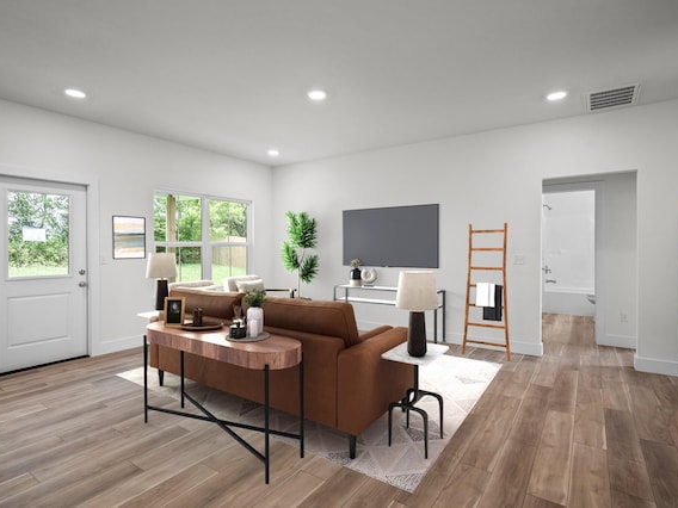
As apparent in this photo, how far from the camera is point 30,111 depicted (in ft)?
13.1

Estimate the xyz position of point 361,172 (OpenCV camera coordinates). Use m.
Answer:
(0.34, -1.26, 6.00)

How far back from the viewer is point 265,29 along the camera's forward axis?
2643 millimetres

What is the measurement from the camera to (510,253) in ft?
15.9

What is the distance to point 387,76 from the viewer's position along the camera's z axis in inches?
134

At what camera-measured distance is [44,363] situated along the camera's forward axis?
415 cm

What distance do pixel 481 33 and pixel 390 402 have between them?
2634 mm

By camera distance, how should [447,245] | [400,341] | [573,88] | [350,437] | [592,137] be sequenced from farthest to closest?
1. [447,245]
2. [592,137]
3. [573,88]
4. [400,341]
5. [350,437]

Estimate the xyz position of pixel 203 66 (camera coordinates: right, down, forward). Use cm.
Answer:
(-111, -153, 315)

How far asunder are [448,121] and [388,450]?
11.9 feet

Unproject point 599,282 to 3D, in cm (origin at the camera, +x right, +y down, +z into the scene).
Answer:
(344, 37, 519)

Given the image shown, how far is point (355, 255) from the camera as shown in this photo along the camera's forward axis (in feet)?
20.0

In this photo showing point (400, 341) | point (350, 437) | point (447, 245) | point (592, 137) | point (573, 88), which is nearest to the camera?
point (350, 437)

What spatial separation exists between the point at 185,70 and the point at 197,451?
115 inches

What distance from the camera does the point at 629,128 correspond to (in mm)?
4160

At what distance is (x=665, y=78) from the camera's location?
3.47m

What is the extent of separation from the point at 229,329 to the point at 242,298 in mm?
266

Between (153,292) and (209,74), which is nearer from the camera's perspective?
(209,74)

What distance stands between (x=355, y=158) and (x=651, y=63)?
3.65 metres

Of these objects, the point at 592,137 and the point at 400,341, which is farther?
the point at 592,137

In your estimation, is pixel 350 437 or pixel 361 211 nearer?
pixel 350 437

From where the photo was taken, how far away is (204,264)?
5.92 meters

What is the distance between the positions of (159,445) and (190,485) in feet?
1.81
